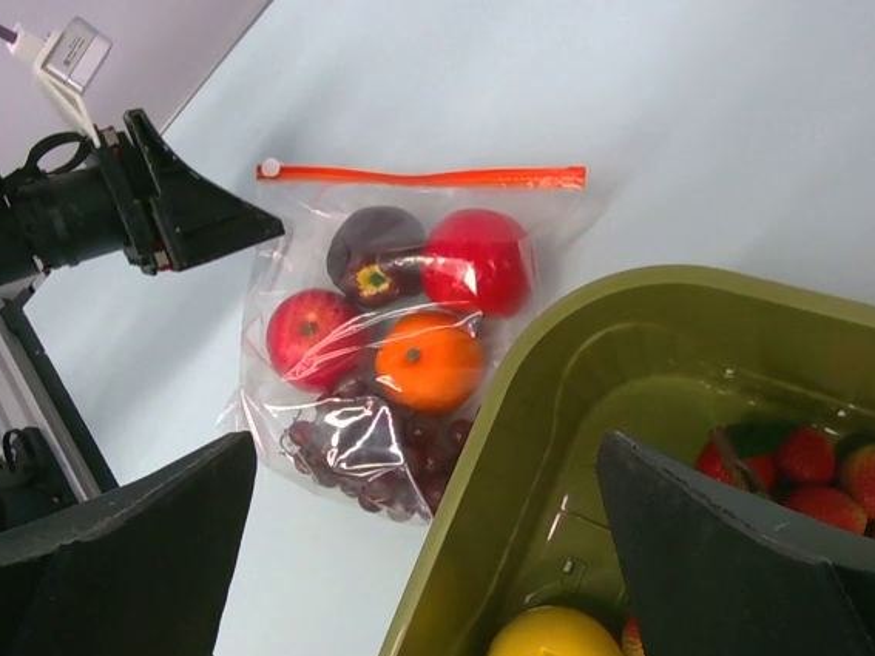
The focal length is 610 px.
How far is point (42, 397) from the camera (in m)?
0.61
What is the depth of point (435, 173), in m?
0.50
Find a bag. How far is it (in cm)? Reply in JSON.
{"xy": [400, 284], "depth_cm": 43.2}
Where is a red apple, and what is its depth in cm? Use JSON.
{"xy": [315, 340], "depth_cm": 44.7}
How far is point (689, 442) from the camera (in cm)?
35.7
